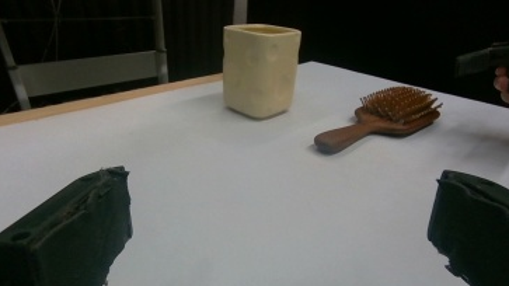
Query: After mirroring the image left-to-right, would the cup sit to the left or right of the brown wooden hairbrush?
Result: Right
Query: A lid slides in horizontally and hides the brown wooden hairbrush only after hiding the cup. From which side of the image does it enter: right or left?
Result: Left
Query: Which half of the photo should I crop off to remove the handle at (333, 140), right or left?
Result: Right
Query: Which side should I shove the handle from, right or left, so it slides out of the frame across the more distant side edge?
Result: Right
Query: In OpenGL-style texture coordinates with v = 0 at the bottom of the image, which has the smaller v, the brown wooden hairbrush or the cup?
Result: The brown wooden hairbrush
